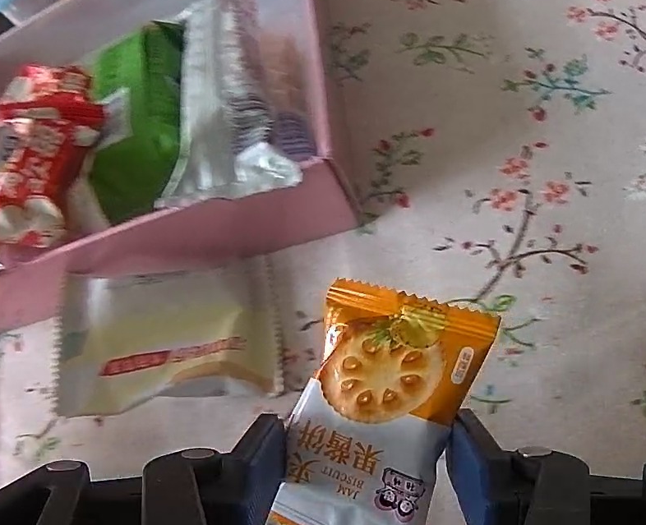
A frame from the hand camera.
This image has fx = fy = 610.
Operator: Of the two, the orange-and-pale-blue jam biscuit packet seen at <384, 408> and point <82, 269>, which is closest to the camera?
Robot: Looks like the orange-and-pale-blue jam biscuit packet seen at <384, 408>.
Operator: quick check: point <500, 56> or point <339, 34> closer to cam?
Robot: point <500, 56>
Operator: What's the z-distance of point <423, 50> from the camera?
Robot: Approximately 10.6 inches.
